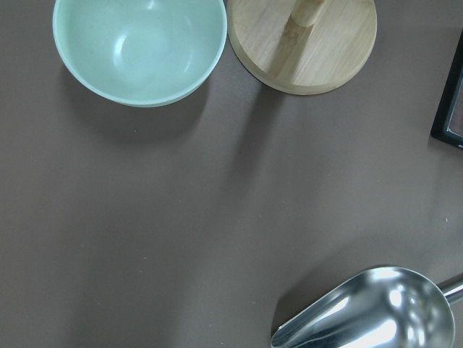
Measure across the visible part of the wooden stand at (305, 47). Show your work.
Physical size ≈ 13.7 cm
Opposite edges: (233, 47), (372, 47)
Size in pixels = 372 − 233 = 139 px
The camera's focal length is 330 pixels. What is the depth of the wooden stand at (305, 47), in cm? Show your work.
Depth = focal length × physical size / size in pixels = 330 × 13.7 / 139 = 32.5 cm
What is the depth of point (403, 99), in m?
0.337
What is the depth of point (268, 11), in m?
0.323
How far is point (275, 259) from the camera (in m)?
0.309
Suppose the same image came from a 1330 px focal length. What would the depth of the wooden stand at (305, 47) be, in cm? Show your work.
Depth = focal length × physical size / size in pixels = 1330 × 13.7 / 139 = 131.1 cm
